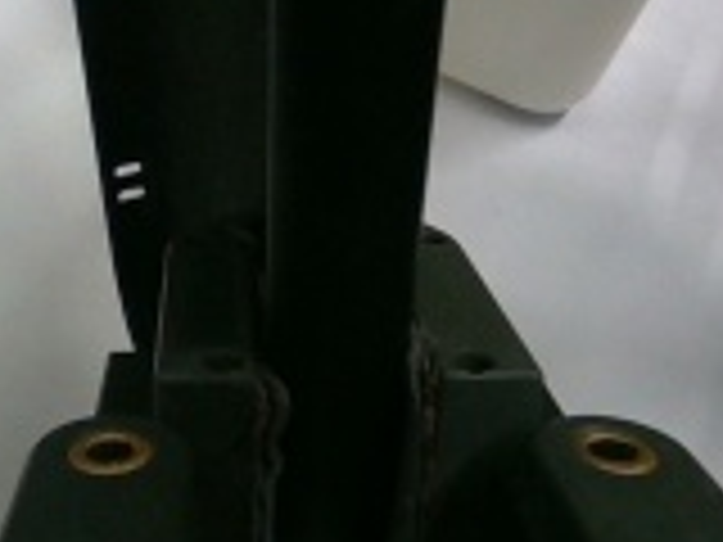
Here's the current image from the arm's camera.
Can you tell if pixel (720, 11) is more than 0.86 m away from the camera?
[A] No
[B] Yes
A
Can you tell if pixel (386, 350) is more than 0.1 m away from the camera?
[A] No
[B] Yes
A
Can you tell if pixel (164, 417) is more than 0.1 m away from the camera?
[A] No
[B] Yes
A
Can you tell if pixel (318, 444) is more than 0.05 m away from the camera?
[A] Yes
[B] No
A
